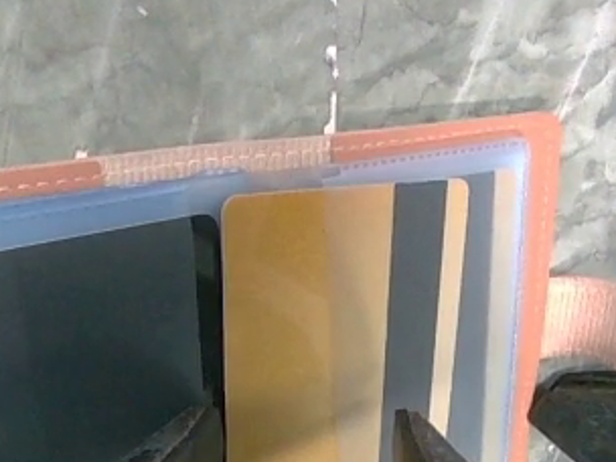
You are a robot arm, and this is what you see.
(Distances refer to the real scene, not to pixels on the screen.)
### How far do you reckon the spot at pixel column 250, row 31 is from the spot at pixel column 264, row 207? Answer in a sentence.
The straight-line distance between the spot at pixel column 250, row 31 and the spot at pixel column 264, row 207 is 0.031m.

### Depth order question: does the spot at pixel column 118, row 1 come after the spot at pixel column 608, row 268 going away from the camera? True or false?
False

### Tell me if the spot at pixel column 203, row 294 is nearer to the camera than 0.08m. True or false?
False

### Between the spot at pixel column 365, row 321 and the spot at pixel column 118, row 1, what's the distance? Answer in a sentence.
The spot at pixel column 365, row 321 and the spot at pixel column 118, row 1 sit about 0.077m from each other.

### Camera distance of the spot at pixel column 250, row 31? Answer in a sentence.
The camera is separated from the spot at pixel column 250, row 31 by 0.147m.

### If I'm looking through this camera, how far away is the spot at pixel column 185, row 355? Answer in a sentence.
The camera sees the spot at pixel column 185, row 355 at a depth of 0.150m.

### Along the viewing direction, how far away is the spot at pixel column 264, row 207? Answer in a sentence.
Measured from the camera, the spot at pixel column 264, row 207 is 0.149m away.

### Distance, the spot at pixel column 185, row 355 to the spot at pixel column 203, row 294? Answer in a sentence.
A string stretched from the spot at pixel column 185, row 355 to the spot at pixel column 203, row 294 would measure 0.012m.

